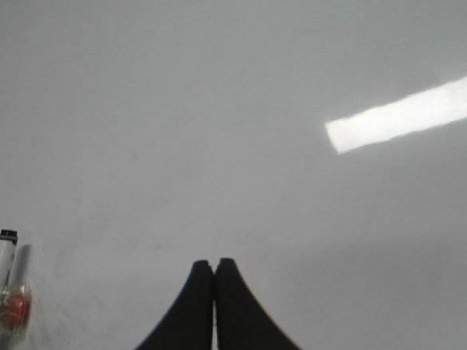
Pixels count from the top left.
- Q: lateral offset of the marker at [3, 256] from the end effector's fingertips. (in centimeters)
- left by 18 centimetres
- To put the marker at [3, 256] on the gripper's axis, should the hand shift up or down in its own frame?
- down
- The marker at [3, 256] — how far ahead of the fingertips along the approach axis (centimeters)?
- 20 centimetres
